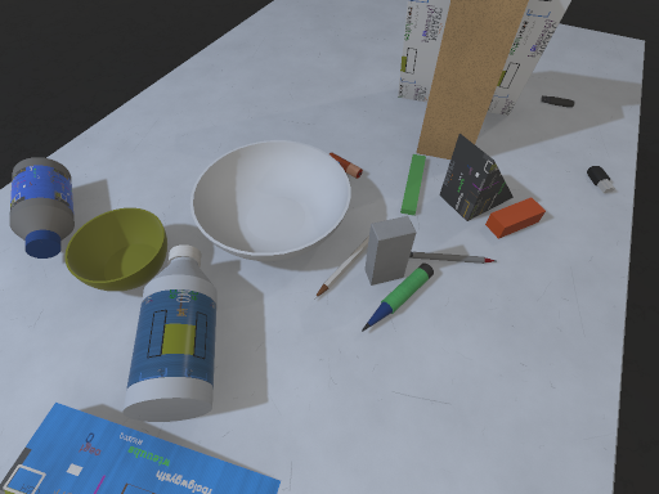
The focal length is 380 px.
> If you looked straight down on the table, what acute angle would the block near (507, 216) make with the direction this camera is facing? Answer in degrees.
65 degrees
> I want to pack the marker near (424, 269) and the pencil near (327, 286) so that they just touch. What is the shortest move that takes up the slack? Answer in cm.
5.1 centimeters
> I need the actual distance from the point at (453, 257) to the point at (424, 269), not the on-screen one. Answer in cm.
4.4 centimeters
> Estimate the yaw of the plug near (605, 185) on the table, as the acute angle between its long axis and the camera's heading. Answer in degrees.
6 degrees
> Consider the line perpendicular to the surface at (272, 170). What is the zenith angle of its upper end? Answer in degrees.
43 degrees
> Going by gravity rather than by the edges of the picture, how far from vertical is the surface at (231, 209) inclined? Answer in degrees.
60 degrees
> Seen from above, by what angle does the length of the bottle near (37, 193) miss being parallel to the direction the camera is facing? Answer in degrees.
24 degrees
